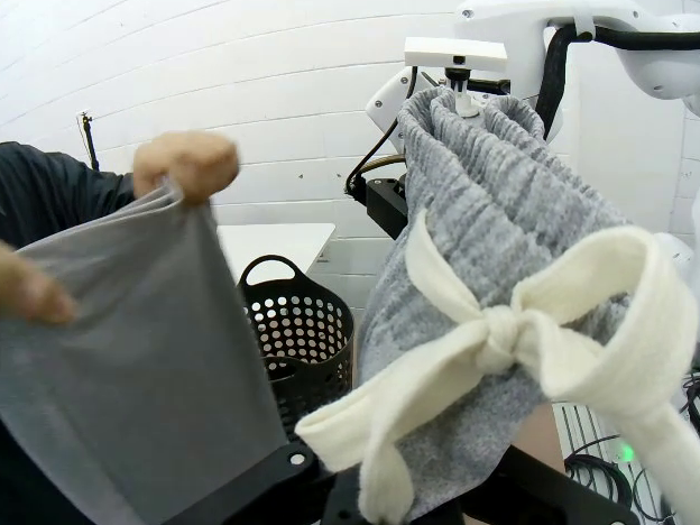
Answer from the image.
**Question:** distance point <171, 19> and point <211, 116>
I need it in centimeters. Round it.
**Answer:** 51 cm

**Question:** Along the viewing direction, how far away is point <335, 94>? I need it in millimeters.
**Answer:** 1550 mm

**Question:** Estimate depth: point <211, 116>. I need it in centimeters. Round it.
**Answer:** 167 cm

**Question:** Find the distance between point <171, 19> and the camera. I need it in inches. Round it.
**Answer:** 58 in

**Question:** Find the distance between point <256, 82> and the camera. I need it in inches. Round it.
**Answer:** 62 in

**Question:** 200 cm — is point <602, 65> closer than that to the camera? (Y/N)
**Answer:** Y

